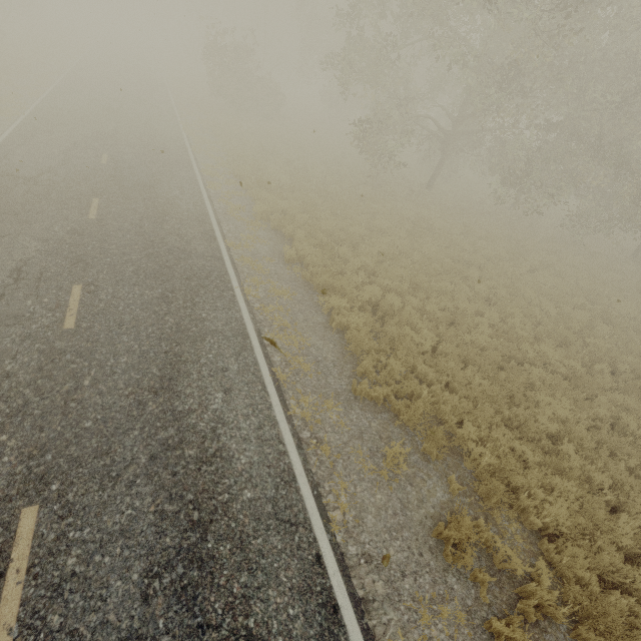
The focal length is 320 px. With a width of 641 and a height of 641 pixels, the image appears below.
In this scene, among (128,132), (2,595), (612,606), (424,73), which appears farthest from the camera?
(424,73)

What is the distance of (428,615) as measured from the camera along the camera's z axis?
4.48 m

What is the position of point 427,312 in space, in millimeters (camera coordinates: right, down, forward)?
(3422, -241, 10281)

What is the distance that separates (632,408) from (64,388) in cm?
1355

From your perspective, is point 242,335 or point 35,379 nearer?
point 35,379

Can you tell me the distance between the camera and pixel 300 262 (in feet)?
36.5

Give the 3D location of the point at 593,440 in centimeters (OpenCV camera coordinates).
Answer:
(669, 293, 786)

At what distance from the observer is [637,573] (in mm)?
5367

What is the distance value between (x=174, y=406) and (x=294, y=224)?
840 cm

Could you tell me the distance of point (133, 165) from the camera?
1359 cm

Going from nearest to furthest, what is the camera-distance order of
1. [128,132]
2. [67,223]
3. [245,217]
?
[67,223], [245,217], [128,132]

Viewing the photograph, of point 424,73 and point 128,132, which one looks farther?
point 424,73

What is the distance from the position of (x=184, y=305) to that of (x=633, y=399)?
39.6 feet

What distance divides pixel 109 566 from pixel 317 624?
2691mm

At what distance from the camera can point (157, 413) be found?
5586 millimetres

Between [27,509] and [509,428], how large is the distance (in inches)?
359

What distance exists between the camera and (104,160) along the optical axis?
13266mm

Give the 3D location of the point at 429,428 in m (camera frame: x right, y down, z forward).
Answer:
(2.37, 2.35, 7.00)

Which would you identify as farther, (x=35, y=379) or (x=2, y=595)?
(x=35, y=379)

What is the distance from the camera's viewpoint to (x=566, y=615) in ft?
16.1

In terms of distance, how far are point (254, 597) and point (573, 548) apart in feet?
17.4

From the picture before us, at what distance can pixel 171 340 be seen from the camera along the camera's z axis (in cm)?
691

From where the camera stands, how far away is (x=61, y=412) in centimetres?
521
